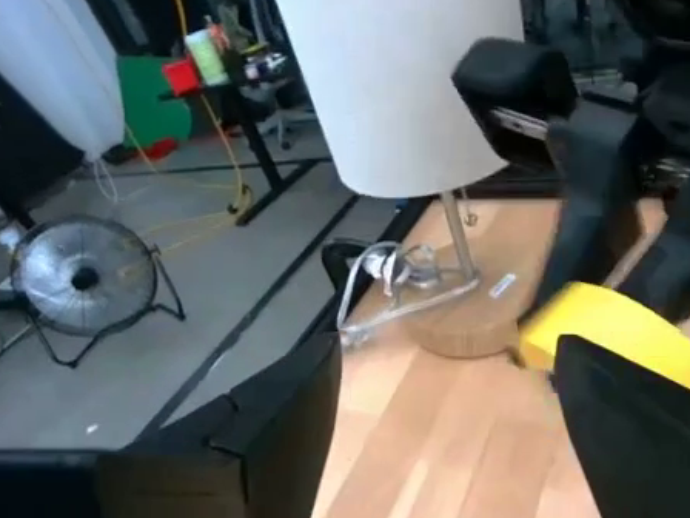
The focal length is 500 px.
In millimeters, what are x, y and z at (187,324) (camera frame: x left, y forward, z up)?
(723, 2399, -305)

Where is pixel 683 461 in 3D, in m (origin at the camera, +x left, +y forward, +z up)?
(-0.044, 0.059, -0.026)

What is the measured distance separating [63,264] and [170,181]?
6.818 ft

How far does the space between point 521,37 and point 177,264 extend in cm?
283.5

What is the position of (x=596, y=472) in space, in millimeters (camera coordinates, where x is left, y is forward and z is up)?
(-44, 82, -38)

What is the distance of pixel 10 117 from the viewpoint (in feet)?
14.25

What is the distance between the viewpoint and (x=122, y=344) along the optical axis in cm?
245.1

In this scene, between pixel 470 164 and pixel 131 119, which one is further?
pixel 131 119

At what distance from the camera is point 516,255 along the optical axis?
0.47 meters

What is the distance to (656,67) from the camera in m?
0.15

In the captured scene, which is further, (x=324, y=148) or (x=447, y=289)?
(x=324, y=148)

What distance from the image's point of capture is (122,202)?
414.4cm

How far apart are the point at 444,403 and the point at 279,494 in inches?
13.92

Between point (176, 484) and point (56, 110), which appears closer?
point (176, 484)

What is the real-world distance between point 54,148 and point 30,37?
876mm

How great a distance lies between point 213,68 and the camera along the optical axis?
2.47m

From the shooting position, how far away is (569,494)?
0.30m

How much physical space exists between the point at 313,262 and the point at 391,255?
1954mm

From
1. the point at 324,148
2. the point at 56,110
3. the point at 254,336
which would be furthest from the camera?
the point at 56,110

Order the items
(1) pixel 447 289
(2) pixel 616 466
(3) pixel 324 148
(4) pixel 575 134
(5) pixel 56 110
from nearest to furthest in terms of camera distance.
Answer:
(2) pixel 616 466
(4) pixel 575 134
(1) pixel 447 289
(3) pixel 324 148
(5) pixel 56 110

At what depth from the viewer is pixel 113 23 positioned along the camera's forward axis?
4.40m

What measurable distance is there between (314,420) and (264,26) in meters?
4.01

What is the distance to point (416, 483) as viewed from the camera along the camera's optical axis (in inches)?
13.89
